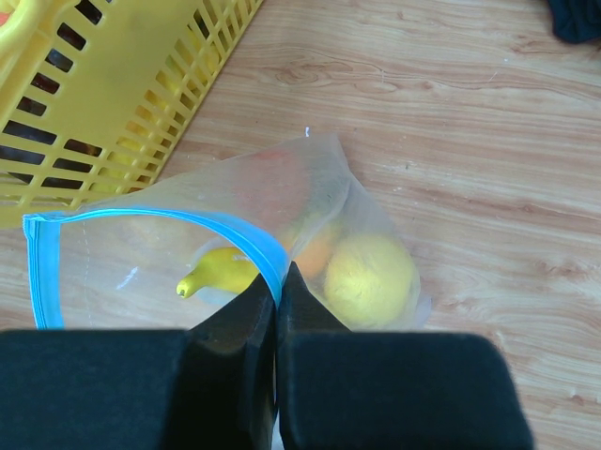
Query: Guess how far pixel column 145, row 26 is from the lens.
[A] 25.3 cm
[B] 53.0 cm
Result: [A]
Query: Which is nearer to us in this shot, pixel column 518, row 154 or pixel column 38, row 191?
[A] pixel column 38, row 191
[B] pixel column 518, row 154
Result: [A]
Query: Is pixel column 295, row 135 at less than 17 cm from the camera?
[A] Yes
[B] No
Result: [B]
